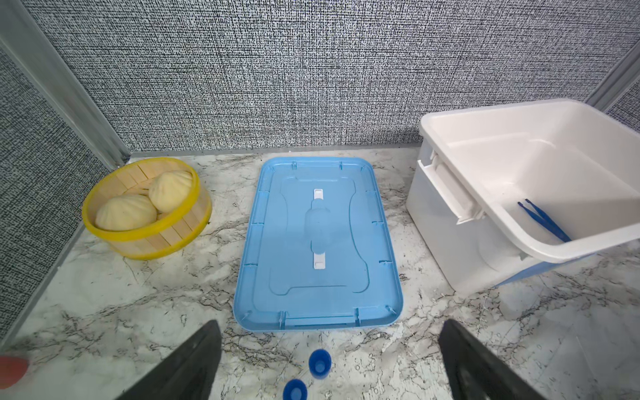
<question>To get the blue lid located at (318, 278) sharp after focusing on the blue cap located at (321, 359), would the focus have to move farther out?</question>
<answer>yes</answer>
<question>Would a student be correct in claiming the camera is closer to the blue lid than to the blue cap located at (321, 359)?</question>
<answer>no</answer>
